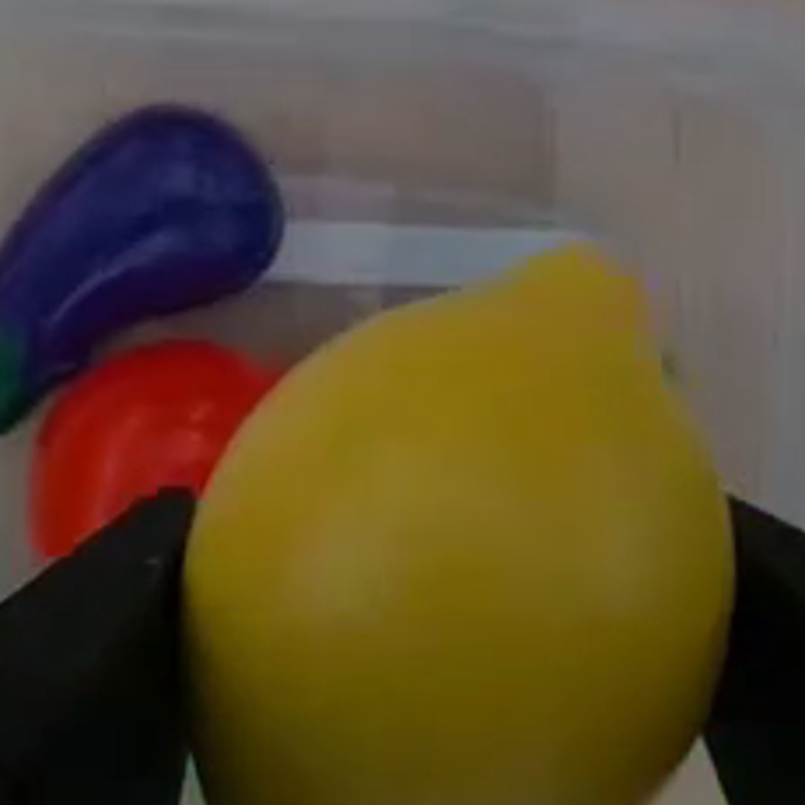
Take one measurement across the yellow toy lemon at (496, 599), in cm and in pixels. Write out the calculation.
Physical size ~ 4.3 cm
Endpoints: (192, 712), (727, 515)
Size in the image = sqrt((727 - 192)**2 + (712 - 515)**2) = 570 px
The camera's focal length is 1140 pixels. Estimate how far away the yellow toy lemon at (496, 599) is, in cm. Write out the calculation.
Distance from the camera = focal length * physical size / size in the image = 1140 * 4.3 / 570 = 8.6 cm
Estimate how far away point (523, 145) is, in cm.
23.3
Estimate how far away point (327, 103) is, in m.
0.229
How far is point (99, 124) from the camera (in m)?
0.225
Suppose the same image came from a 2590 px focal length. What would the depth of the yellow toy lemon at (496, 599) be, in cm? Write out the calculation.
Distance from the camera = focal length * physical size / size in the image = 2590 * 4.3 / 570 = 19.5 cm
